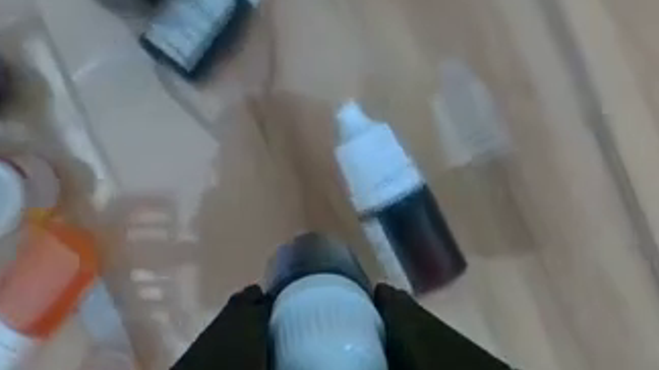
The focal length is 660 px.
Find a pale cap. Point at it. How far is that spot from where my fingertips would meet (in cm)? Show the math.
Where the fingertips would meet: pixel (310, 309), depth ≈ 11.0 cm
Pale cap: pixel (320, 344), depth ≈ 7.9 cm
Forward = object depth − fingertip depth = 7.9 − 11.0 = -3.1 cm
Right of the fingertips ≈ -0.2 cm
Down from the fingertips ≈ -0.1 cm
Distance = √(forward² + right² + down²) = √((-3.1)² + (-0.2)² + (-0.1)²) = 3.1 cm
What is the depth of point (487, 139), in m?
0.167
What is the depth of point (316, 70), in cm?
16.7
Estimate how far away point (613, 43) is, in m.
0.164
